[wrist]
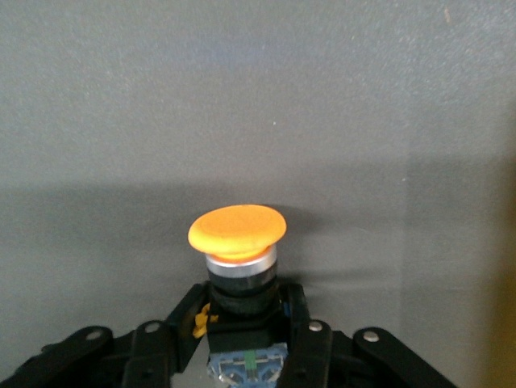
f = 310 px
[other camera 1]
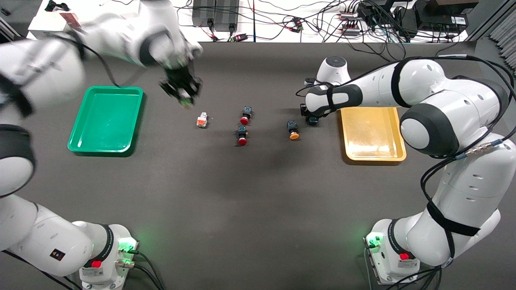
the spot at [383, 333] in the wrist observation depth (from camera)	0.108 meters.
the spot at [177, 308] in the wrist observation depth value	0.134 meters.
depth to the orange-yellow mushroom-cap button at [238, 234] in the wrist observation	0.125 meters.
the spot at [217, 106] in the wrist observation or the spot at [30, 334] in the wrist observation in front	The spot at [217, 106] in the wrist observation.
